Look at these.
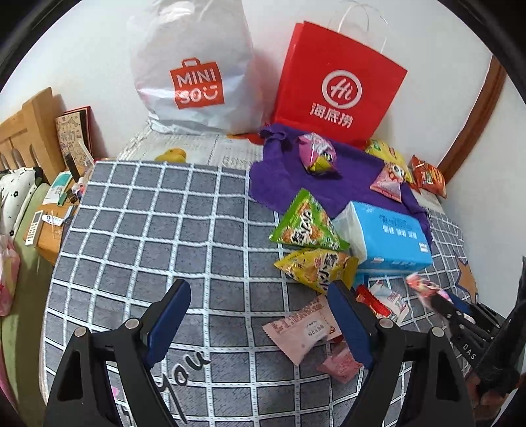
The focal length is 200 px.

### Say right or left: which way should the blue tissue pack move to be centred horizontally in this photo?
left

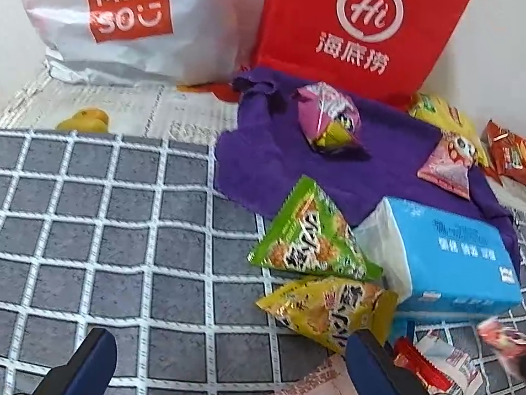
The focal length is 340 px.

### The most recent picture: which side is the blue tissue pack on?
right

